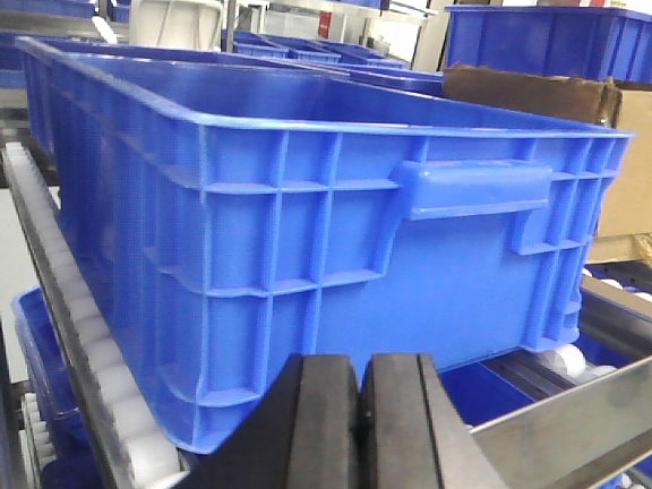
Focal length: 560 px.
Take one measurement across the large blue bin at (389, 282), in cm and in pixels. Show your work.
Real size ≈ 44.9 cm
Opposite edges: (62, 229), (578, 314)
Size in pixels = √((578 − 62)² + (314 − 229)²) = 523 px
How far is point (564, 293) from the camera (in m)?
0.41
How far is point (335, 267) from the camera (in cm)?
28.6
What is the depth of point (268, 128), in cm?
23.5
